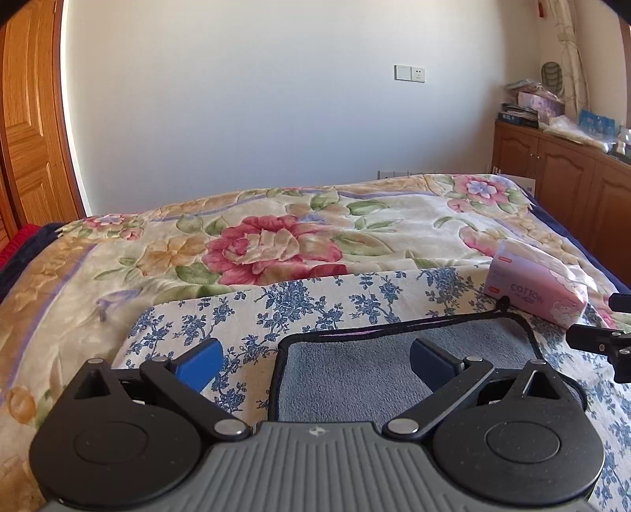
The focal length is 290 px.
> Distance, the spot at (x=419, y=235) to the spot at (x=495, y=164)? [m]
Approximately 1.431 m
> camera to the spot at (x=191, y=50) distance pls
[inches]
Approximately 41.4 in
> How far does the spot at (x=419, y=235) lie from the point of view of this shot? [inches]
Approximately 22.5 in
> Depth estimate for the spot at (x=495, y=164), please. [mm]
Approximately 1507 mm
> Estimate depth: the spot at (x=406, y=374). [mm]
Approximately 268 mm
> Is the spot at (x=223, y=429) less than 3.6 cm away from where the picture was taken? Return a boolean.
False
